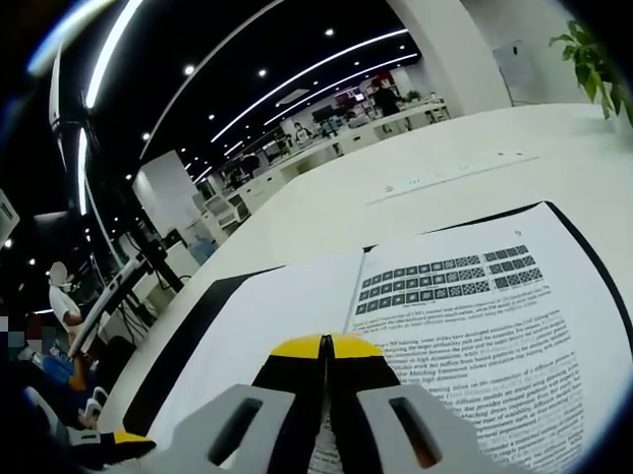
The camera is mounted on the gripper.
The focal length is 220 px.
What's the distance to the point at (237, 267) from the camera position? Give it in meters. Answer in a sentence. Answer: The distance from the camera to the point at (237, 267) is 0.36 m.
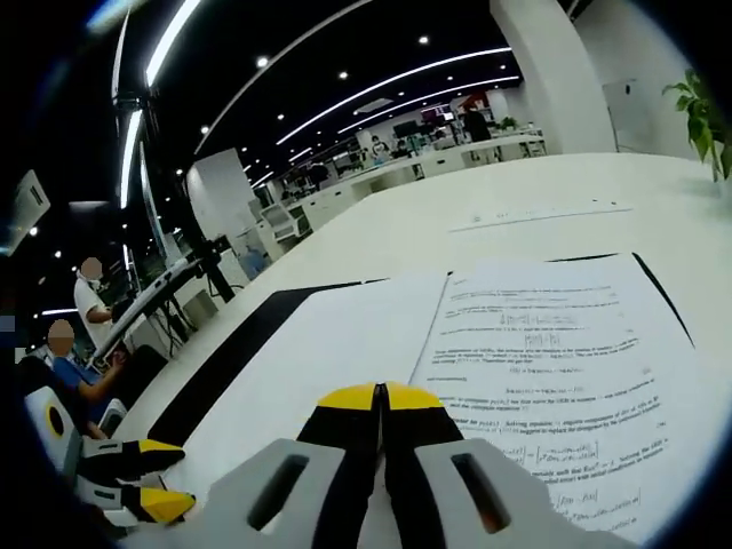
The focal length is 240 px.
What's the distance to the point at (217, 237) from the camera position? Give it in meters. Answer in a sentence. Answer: The distance from the camera to the point at (217, 237) is 3.77 m.
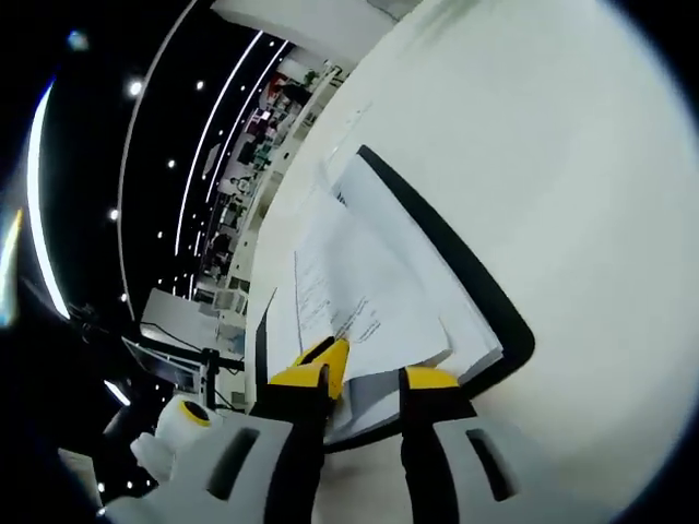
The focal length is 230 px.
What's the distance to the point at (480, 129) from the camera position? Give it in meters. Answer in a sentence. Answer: The distance from the camera to the point at (480, 129) is 0.13 m.
